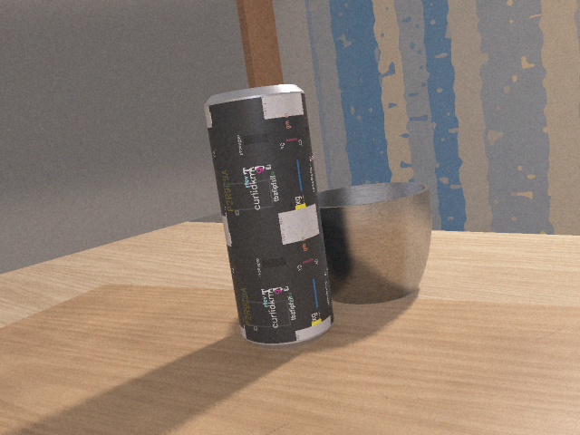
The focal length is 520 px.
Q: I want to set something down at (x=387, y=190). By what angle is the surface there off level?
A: 90 deg
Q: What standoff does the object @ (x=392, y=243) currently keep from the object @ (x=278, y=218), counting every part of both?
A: 0.9 cm
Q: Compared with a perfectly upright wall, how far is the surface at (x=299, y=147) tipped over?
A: 0 deg
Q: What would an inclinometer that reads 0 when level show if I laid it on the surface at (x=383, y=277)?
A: 73 deg
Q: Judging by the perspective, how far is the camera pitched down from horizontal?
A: 10 deg
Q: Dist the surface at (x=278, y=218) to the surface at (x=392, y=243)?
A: 8.1 cm
